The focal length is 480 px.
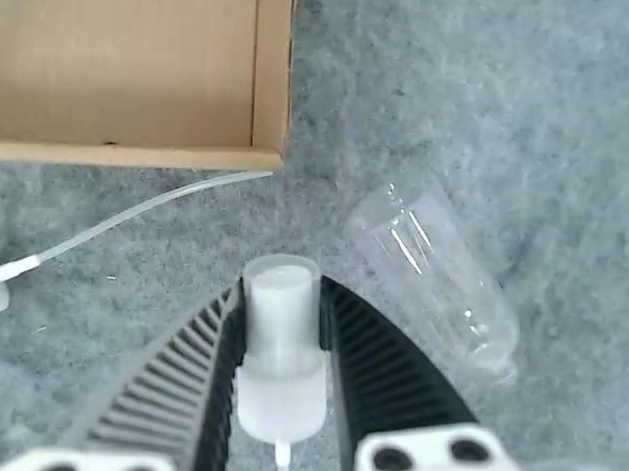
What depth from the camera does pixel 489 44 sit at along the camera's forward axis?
20.7 centimetres

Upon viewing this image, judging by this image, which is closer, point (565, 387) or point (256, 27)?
point (256, 27)

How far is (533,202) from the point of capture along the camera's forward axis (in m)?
0.23

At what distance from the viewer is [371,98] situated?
0.656 feet

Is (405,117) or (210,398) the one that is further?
(405,117)

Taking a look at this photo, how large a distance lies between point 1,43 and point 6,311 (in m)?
0.10

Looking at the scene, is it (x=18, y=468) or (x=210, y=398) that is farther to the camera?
(x=210, y=398)

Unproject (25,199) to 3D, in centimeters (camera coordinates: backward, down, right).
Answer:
(-17.9, -1.3, -10.8)

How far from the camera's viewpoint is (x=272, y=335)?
0.418 ft

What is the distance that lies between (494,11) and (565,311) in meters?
0.15

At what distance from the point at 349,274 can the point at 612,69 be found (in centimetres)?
15.2

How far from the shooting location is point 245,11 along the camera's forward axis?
0.606ft

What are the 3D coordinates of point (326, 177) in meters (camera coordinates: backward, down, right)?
(-0.202, -0.024, 0.005)

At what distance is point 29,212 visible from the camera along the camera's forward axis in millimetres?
180

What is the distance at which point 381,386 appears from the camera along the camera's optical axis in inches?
3.77

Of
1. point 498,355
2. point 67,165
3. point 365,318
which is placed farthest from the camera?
point 498,355

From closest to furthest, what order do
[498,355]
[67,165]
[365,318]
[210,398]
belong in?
[210,398]
[365,318]
[67,165]
[498,355]

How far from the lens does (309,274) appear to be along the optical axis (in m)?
0.13

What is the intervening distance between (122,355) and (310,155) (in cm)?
11.3

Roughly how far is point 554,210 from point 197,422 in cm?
20.5

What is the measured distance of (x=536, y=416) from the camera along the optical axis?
251mm

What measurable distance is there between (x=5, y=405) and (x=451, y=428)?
18.6 centimetres

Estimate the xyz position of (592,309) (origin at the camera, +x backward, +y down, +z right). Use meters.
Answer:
(-0.248, 0.038, 0.142)
